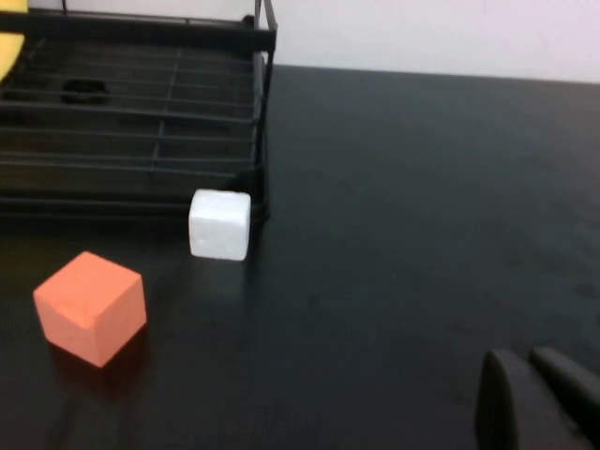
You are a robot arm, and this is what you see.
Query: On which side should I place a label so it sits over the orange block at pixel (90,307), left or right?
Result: Left.
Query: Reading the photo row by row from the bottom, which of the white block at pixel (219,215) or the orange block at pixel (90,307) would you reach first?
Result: The orange block.
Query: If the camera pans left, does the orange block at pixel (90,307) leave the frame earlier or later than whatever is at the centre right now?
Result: Later.
